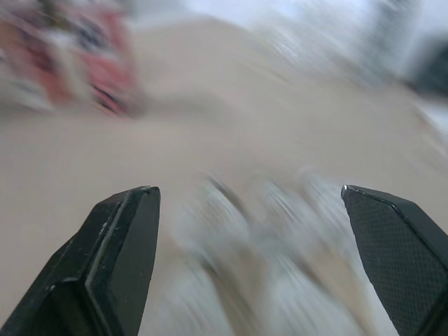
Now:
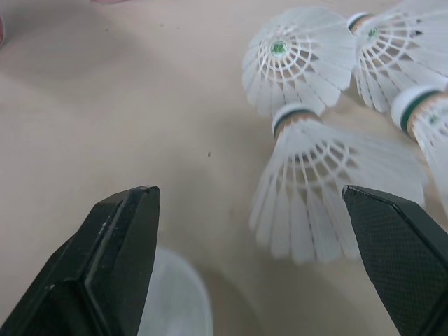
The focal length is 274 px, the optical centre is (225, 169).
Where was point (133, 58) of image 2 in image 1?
hidden
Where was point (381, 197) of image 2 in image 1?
on the gripper
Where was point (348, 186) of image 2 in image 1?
on the gripper
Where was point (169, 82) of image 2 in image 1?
hidden
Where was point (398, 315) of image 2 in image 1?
on the gripper
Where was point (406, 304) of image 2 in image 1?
on the gripper
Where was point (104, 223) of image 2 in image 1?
on the gripper
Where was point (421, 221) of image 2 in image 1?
on the gripper
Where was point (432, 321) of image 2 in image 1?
on the gripper
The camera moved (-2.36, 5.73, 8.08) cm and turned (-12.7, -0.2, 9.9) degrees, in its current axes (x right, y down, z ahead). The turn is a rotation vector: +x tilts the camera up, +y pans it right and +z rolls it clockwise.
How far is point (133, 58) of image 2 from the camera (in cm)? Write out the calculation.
Same point in image 1: hidden, so can't triangulate
Estimated depth ≈ 19.7 cm
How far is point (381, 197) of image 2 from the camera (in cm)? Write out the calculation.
Same point in image 1: it moves with the camera, so can't triangulate
Estimated depth ≈ 7.9 cm
